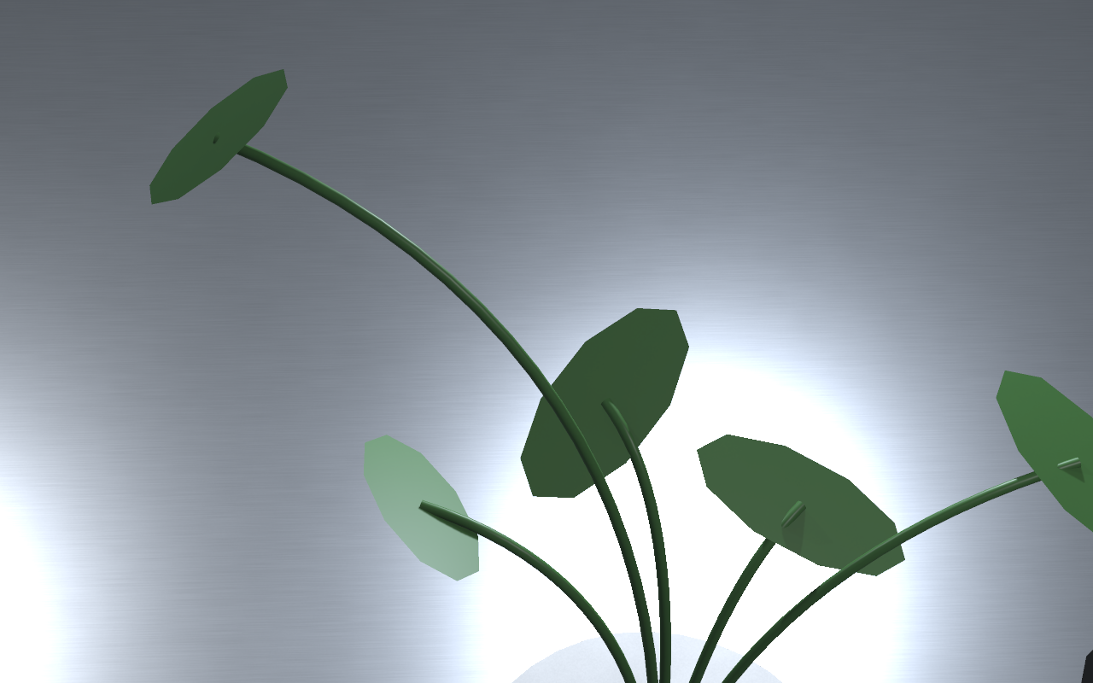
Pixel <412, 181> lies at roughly 143 cm from the camera.
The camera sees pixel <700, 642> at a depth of 112 cm.
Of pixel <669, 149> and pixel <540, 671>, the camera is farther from pixel <669, 149>.
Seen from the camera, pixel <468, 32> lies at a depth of 149 cm.
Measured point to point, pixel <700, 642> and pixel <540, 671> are 7 cm apart.
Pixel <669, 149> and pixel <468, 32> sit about 13 cm from each other.
